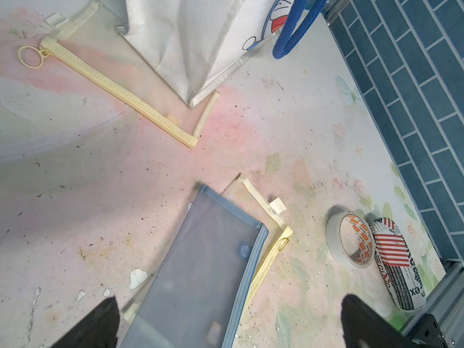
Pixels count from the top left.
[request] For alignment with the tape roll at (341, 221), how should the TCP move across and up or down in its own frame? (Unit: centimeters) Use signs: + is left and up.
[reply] [-19.5, -16.5]
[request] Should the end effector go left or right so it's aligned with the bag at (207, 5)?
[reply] left
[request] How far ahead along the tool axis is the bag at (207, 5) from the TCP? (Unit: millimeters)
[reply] 247
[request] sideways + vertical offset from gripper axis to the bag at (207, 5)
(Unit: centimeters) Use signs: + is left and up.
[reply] [2.6, 12.9]
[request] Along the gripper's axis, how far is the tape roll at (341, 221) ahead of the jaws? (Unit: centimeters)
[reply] 25.4
